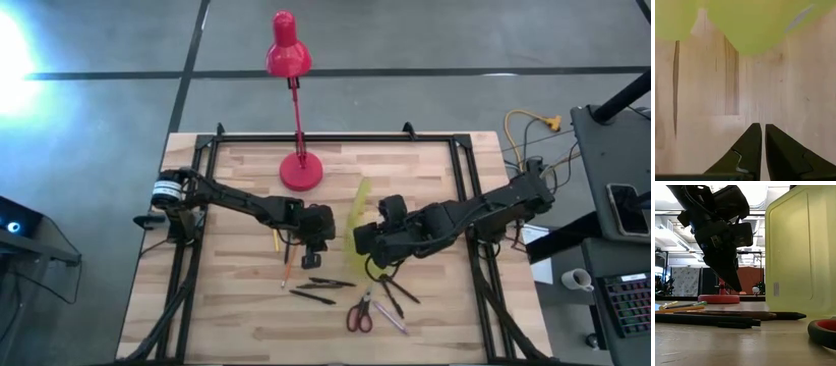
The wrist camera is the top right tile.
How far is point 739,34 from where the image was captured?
0.508 ft

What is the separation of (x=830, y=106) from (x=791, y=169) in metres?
0.11

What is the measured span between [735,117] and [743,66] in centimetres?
3.8

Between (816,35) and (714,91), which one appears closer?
(714,91)

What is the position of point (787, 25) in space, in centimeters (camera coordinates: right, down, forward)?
(3.4, -5.4, 16.6)

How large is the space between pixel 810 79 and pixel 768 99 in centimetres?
4.0

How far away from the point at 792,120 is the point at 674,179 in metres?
0.13

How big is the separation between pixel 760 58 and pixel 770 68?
0.01 m

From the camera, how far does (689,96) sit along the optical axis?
140 millimetres

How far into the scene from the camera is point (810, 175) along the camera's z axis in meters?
0.06

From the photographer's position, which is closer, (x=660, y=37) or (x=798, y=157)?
(x=798, y=157)

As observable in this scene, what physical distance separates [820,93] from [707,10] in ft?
0.36

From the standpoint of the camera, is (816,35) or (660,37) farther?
(816,35)

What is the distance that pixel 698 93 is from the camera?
142 mm

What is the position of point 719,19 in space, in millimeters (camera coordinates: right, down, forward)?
(-20, -54, 153)

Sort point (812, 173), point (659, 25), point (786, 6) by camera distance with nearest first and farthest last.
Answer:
point (812, 173), point (659, 25), point (786, 6)

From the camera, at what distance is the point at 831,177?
0.04m

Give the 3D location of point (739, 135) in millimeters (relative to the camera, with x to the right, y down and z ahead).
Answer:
(-4, 32, 142)

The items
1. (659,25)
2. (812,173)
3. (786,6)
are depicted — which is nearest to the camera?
(812,173)

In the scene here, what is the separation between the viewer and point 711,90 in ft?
0.47

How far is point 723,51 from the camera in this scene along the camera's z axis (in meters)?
0.15

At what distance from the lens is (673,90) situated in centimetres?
13.8

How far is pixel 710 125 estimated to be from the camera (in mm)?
139
